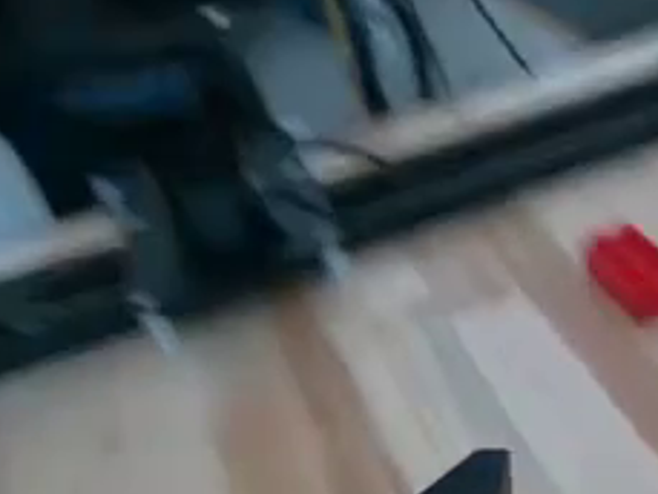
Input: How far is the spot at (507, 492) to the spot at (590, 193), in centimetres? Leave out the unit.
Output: 49
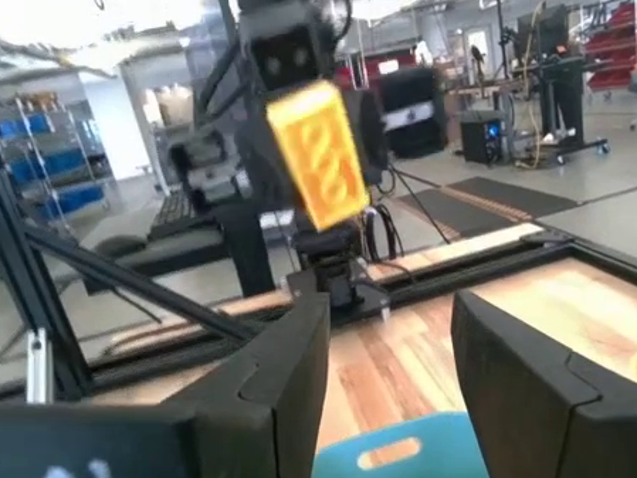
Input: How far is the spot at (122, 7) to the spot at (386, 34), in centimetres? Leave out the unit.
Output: 251
